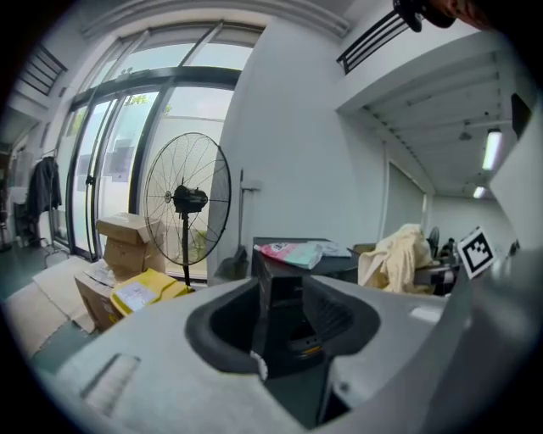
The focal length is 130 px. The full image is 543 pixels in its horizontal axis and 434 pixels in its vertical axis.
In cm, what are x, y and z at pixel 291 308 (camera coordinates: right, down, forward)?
(5.6, 35.1, 41.5)

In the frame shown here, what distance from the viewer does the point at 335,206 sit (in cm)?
136.8

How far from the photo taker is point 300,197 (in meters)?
1.222

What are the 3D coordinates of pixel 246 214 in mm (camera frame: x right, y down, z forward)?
(-258, -11, 1085)

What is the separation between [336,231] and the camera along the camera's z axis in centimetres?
141.3

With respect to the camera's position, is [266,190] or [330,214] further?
[330,214]

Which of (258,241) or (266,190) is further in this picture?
(266,190)

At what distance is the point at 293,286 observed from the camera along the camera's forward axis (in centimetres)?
41.0

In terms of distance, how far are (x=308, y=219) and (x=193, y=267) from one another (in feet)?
4.793

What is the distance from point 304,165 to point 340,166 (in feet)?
1.622

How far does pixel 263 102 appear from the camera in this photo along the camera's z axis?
99.6 cm

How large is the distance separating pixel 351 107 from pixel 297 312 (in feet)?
6.563

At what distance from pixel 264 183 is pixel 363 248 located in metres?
1.601

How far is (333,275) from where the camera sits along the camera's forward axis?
0.454 meters

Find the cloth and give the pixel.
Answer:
[394, 255]

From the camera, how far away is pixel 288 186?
1.173 m

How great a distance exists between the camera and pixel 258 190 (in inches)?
43.06

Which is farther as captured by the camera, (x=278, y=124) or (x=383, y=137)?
(x=383, y=137)
